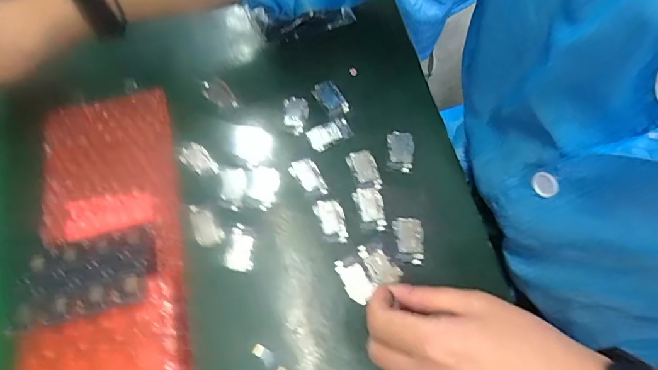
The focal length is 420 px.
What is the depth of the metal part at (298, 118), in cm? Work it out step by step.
Edge pixels: (296, 97), (296, 135)
True span ~ 3.5 cm
Apparent span = 135 - 97 = 38 px
Depth = focal length * true span / apparent span = 420 * 3.5 / 38 = 38.7 cm
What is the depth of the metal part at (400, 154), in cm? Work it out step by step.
Edge pixels: (400, 131), (402, 172)
True span ~ 3.6 cm
Apparent span = sqrt((402 - 400)**2 + (172 - 131)**2) = 41 px
Depth = focal length * true span / apparent span = 420 * 3.6 / 41 = 36.9 cm
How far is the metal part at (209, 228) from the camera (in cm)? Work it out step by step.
Edge pixels: (192, 204), (213, 246)
True span ~ 3.9 cm
Apparent span = sqrt((213 - 192)**2 + (246 - 204)**2) = 47 px
Depth = focal length * true span / apparent span = 420 * 3.9 / 47 = 34.9 cm
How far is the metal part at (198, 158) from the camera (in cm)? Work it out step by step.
Edge pixels: (180, 146), (217, 173)
True span ~ 4.1 cm
Apparent span = sqrt((217 - 180)**2 + (173 - 146)**2) = 46 px
Depth = focal length * true span / apparent span = 420 * 4.1 / 46 = 37.4 cm
